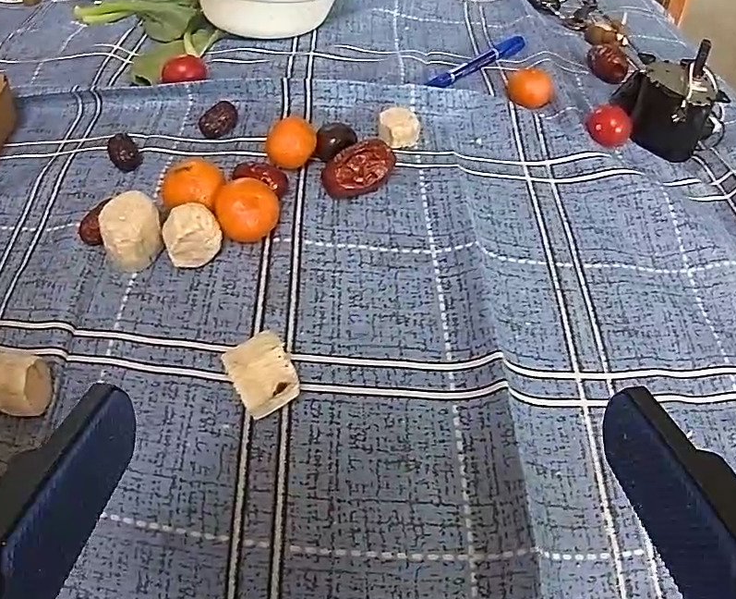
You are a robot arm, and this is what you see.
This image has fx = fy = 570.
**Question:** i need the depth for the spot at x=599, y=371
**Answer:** 0.252 m

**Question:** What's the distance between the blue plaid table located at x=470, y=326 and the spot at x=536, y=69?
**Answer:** 0.231 m

